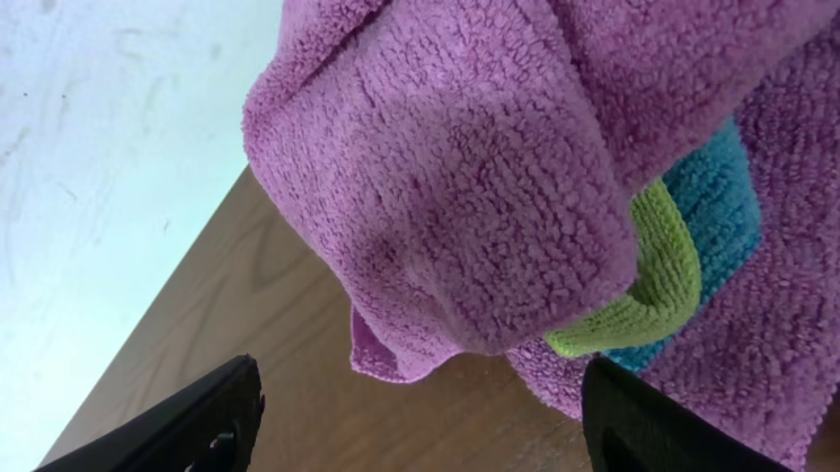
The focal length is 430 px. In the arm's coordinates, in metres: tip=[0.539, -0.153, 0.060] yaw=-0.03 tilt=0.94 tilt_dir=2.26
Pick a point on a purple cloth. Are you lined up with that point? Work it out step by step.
Purple cloth: pixel (748, 369)
Going straight down, the gripper lands at: (533, 374)
Offset right in the image: about 0.055 m
Offset up in the image: about 0.004 m
Image right, in the arm's axes = (cos(yaw), sin(yaw)) = (cos(-0.03), sin(-0.03)) = (1.000, -0.030)
Image up, in the arm's axes = (-sin(yaw), cos(yaw)) = (0.030, 1.000)
Move = offset right * image right + offset up * image up = 0.055 * (1.000, -0.030) + 0.004 * (0.030, 1.000) = (0.055, 0.002) m
New position = tip + move = (0.539, -0.153) + (0.055, 0.002) = (0.594, -0.151) m
Distance to move = sqrt(0.055^2 + 0.002^2) = 0.055 m
Lined up (within 0.02 m)? 0.055 >= 0.02, so no
